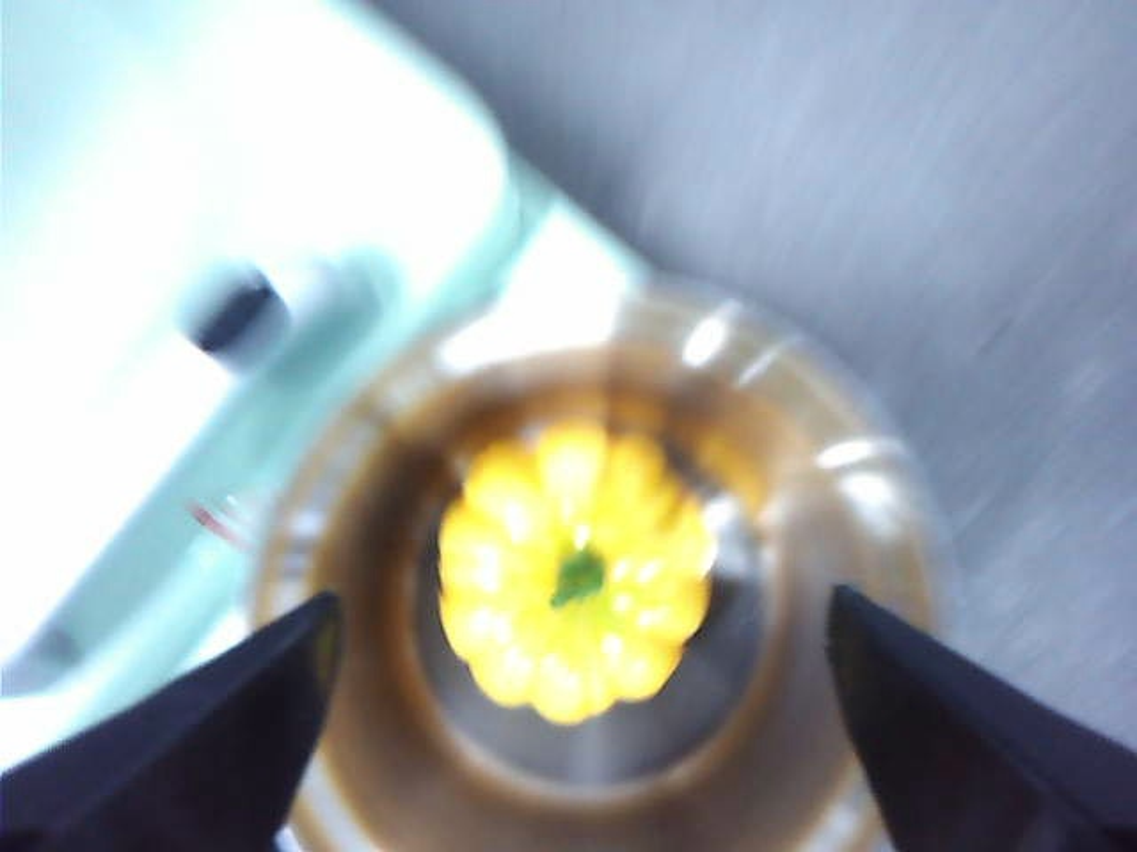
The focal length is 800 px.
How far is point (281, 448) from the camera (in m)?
0.231
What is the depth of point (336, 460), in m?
0.174
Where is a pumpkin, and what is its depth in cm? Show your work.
Pixel: (572, 588)
Edges: (577, 423), (577, 723)
Span in pixels = 723 - 423 = 300 px
Actual span ≈ 8.0 cm
Depth = focal length * actual span / span in pixels = 800 * 8.0 / 300 = 21.3 cm
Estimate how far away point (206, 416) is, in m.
0.193
